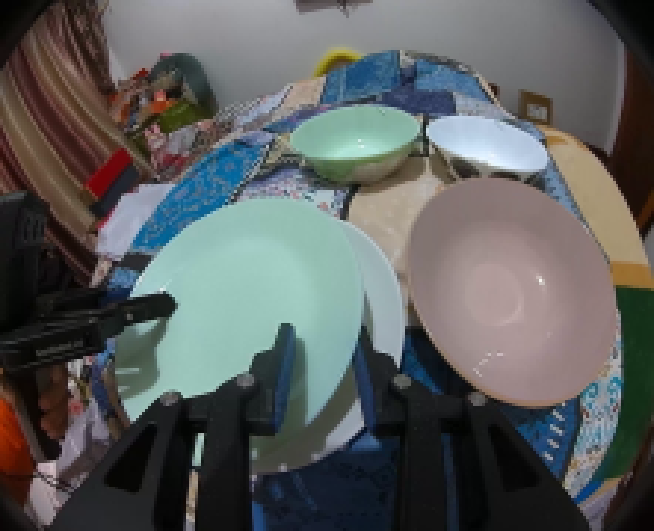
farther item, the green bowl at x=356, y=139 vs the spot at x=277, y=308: The green bowl at x=356, y=139
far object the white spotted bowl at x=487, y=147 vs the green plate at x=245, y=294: The white spotted bowl
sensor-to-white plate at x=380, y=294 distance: 0.145 m
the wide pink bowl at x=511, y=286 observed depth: 0.150 m
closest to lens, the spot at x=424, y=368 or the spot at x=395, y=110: The spot at x=424, y=368
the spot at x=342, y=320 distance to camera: 0.115 m
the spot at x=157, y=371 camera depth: 0.130 m
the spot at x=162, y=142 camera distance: 0.821 m
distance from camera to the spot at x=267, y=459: 0.106 m
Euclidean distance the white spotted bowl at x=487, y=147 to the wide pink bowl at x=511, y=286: 0.195 m
